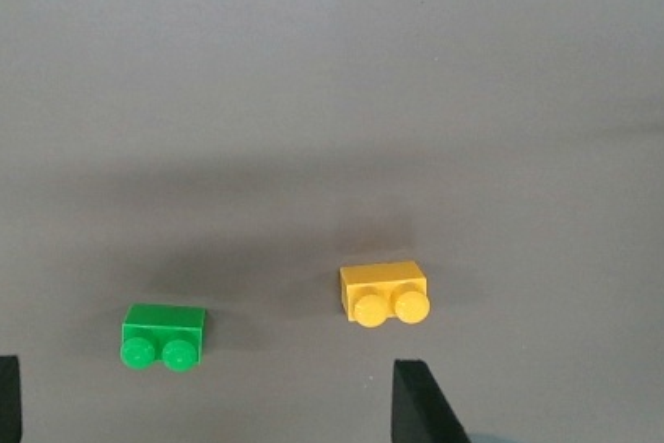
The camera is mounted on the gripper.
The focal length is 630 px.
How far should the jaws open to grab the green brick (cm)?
The estimated width of the green brick is 4.5cm.
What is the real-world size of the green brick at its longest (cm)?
The object referred to as the green brick is roughly 6.5cm long.
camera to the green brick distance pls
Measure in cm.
The depth at the green brick is 48.9cm.
